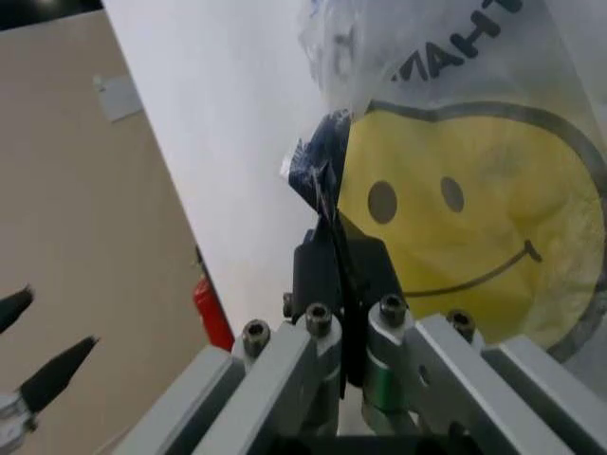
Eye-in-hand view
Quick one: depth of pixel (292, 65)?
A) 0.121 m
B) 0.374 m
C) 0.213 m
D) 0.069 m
B)

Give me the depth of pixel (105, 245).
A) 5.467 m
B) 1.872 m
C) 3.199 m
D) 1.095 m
B)

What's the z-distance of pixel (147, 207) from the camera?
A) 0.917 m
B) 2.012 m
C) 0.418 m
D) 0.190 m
B)

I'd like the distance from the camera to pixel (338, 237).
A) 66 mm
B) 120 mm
B)

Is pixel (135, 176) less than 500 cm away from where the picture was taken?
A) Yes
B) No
A)

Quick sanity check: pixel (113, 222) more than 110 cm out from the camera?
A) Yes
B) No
A)

